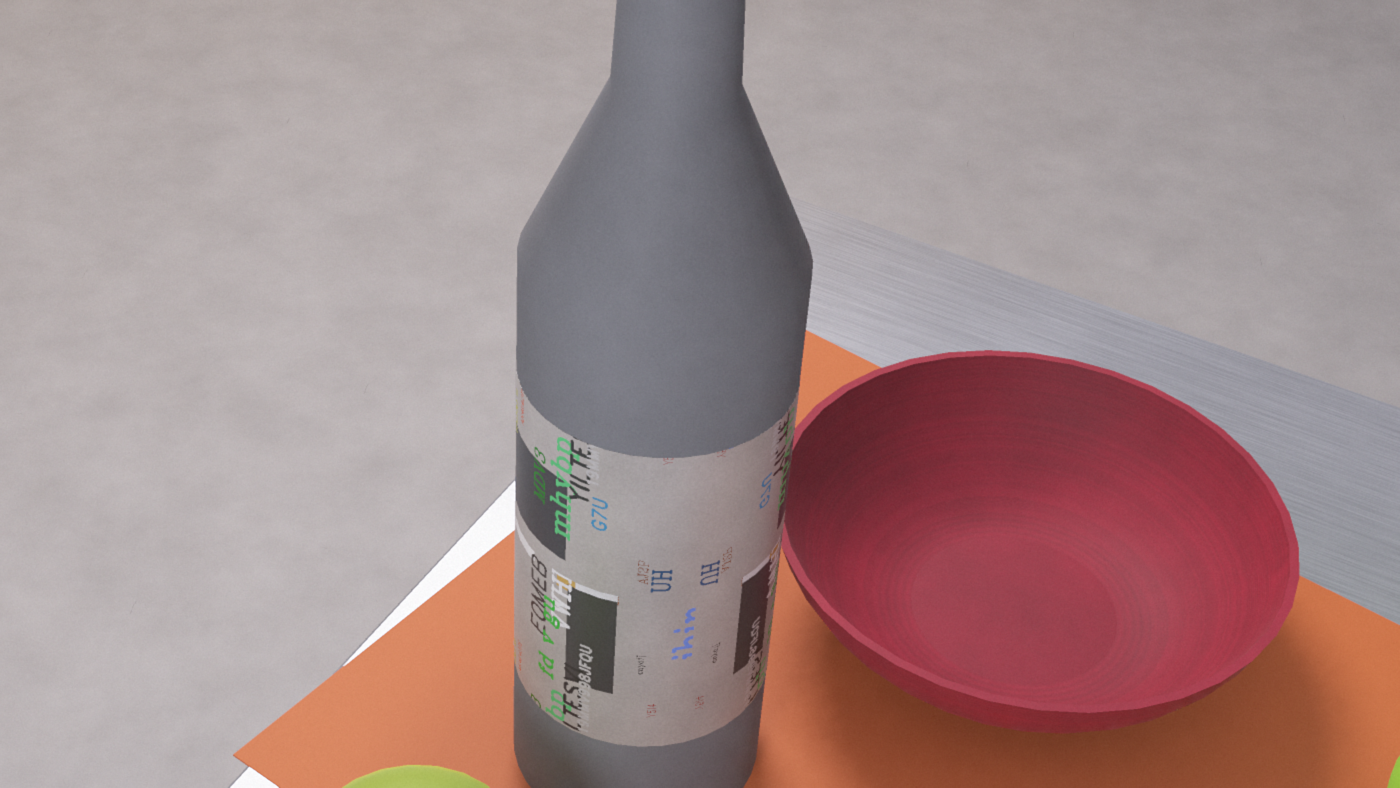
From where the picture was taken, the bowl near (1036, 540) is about 0.74 metres away.
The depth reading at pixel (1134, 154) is 2.09 metres.
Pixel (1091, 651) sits 0.70 metres from the camera.
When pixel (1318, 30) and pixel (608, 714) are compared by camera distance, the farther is pixel (1318, 30).
